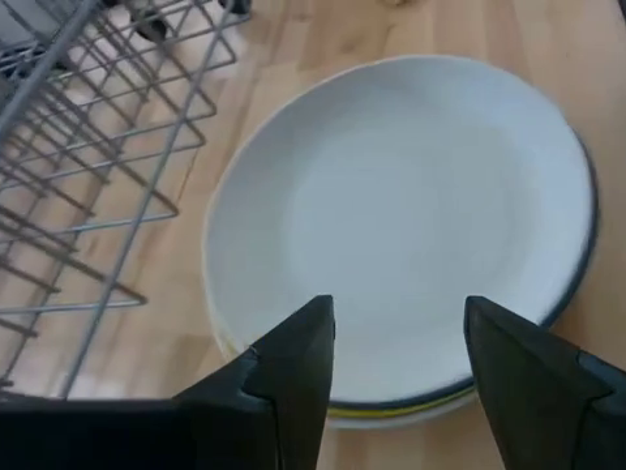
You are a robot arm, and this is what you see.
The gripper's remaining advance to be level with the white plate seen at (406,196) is 12.5 centimeters.
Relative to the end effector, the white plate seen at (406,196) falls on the right.
